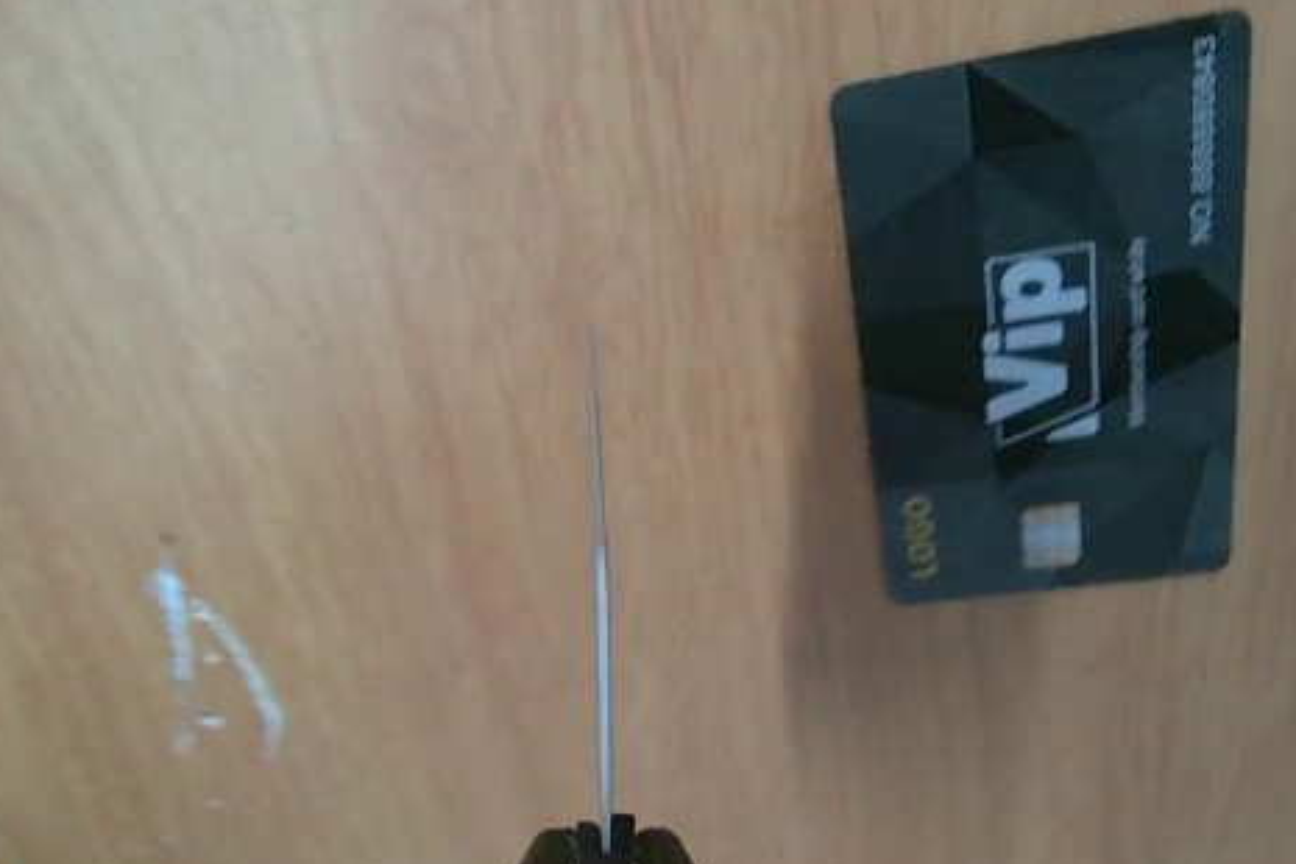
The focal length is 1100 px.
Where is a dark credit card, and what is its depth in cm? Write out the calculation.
Location: (1040, 202)
Endpoints: (860, 334), (1239, 289)
Size in pixels = √((1239 − 860)² + (334 − 289)²) = 382 px
Physical size ≈ 5.3 cm
Distance = focal length × physical size ÷ size in pixels = 1100 × 5.3 ÷ 382 = 15.3 cm
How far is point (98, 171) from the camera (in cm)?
17.0
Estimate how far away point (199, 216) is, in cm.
17.2
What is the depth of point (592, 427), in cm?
17.9
